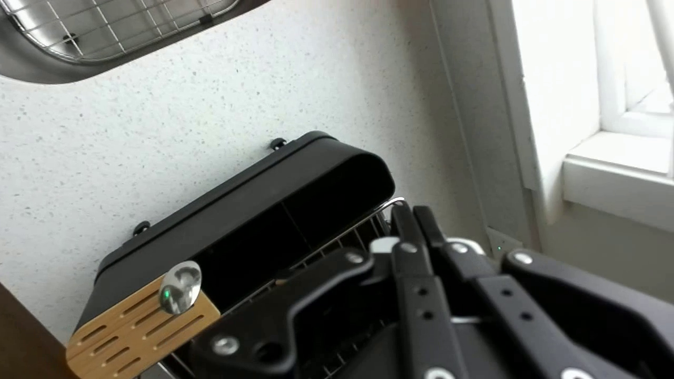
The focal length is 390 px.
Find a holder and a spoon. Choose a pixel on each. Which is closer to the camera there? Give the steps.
Holder: pixel (253, 195), depth ≈ 37.0 cm
Spoon: pixel (181, 286), depth ≈ 28.7 cm
Comparison: 28.7 < 37.0
Closer to the camera: spoon
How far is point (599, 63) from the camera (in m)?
0.466
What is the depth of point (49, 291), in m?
0.449
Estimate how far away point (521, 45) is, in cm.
41.8
